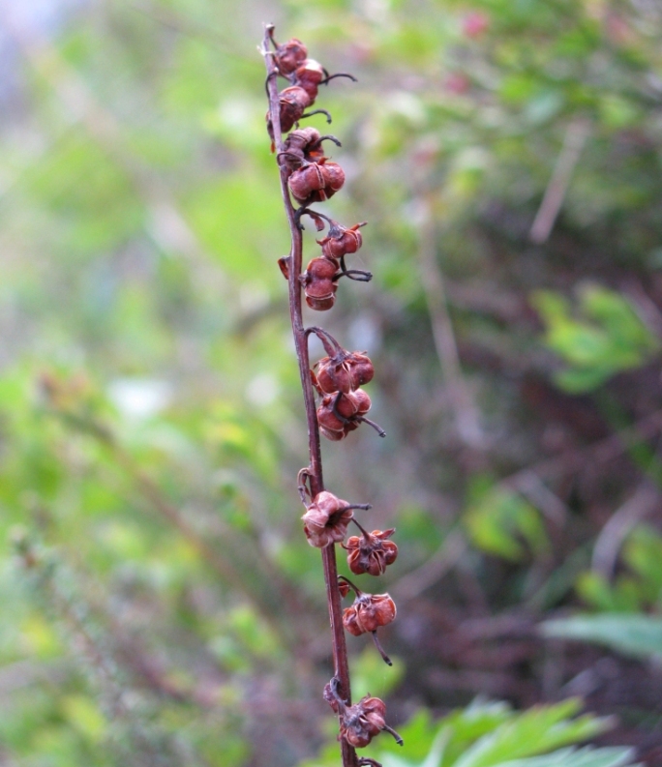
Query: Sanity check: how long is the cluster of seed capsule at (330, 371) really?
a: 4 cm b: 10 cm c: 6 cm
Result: c
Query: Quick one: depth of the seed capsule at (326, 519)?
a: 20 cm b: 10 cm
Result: b
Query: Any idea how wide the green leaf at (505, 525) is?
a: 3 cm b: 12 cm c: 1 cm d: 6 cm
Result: c
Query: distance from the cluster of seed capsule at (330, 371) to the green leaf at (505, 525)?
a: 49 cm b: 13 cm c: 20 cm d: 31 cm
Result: b
